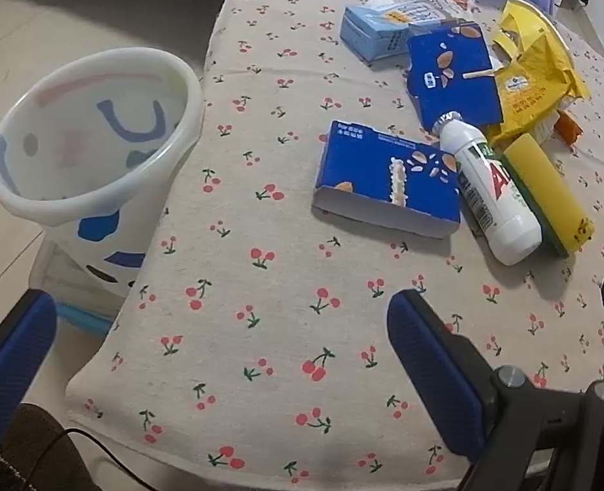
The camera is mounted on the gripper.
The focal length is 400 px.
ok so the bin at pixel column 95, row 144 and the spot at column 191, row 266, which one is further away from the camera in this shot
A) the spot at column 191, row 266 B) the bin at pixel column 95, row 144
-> B)
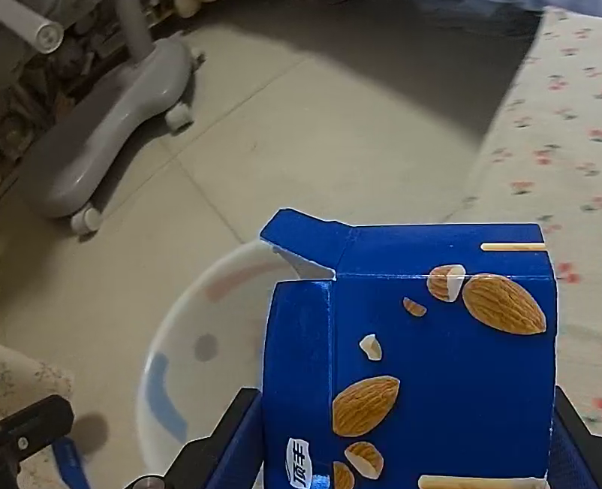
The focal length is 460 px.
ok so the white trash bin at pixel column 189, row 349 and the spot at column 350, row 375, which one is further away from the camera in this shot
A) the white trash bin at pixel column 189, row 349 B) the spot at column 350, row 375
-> A)
